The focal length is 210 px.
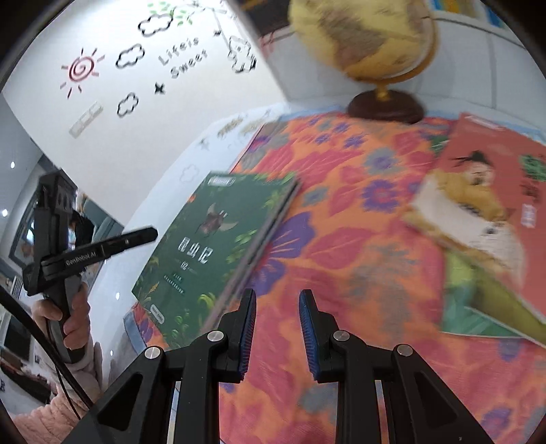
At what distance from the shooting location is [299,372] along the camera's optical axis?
0.129 meters

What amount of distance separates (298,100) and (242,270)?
45.5 cm

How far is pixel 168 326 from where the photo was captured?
0.626 feet

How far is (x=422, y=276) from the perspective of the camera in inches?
4.97

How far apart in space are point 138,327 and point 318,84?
1.892ft

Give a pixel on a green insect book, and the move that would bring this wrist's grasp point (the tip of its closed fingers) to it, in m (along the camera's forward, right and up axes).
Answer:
(218, 239), offset (0.095, -0.063, 0.039)

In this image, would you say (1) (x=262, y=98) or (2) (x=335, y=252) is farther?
(1) (x=262, y=98)

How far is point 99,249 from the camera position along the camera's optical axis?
14.2 cm

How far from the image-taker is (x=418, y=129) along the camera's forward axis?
199 millimetres

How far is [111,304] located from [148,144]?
1271 millimetres

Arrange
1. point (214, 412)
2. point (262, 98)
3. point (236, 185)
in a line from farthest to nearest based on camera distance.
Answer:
1. point (262, 98)
2. point (236, 185)
3. point (214, 412)

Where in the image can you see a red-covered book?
(488,191)

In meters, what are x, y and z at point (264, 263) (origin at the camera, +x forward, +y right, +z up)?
(0.194, -0.010, -0.020)

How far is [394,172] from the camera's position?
185 millimetres

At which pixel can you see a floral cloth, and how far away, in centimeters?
[358,239], 16.6 centimeters

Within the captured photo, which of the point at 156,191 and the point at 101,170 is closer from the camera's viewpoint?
the point at 156,191

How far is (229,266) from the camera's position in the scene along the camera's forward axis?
196 millimetres

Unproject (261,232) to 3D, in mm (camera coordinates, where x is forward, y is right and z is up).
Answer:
(203, -13, 9)

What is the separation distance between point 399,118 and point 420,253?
21.5 centimetres

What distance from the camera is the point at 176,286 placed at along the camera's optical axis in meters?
0.216
